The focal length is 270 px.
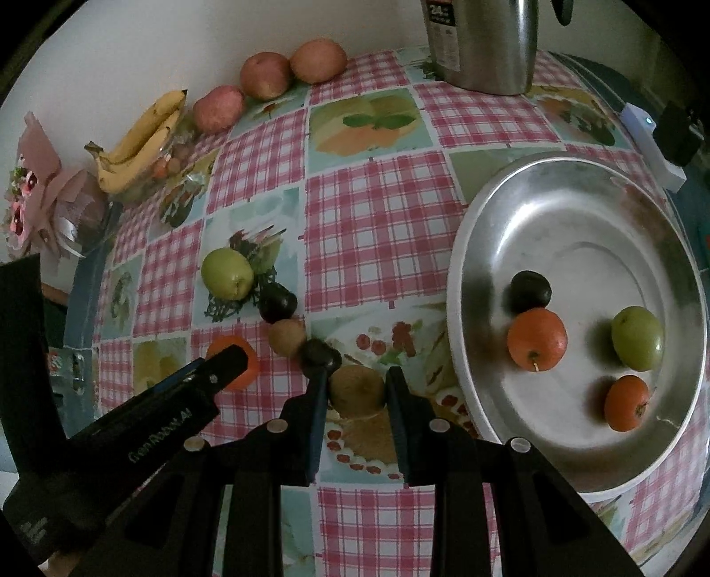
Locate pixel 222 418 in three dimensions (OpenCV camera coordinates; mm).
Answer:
(-106, 91, 188)

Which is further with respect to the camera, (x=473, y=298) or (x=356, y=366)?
(x=473, y=298)

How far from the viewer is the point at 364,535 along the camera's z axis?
0.135 m

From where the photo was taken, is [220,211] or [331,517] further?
[220,211]

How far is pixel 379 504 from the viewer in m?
0.141

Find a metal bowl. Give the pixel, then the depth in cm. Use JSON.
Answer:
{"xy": [554, 187], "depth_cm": 14.3}

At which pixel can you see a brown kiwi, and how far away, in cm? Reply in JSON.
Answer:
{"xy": [357, 391], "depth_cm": 11.1}

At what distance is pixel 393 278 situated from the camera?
177 millimetres

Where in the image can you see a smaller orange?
(626,403)

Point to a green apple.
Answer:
[638,338]

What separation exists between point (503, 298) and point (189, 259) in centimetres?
28.2

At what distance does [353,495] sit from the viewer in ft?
0.482

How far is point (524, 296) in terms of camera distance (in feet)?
0.445

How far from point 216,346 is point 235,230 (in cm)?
11.8

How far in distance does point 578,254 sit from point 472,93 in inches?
7.83

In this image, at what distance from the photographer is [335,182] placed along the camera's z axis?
0.691 ft

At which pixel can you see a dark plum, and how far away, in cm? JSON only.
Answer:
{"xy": [530, 291], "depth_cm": 13.3}

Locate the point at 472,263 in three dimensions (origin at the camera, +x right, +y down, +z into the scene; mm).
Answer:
(67, -23, 142)

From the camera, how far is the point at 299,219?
211 mm

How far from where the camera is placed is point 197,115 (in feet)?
0.860

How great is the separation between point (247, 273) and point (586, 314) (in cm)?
24.3

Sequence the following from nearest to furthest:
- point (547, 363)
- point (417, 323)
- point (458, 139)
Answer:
1. point (547, 363)
2. point (417, 323)
3. point (458, 139)
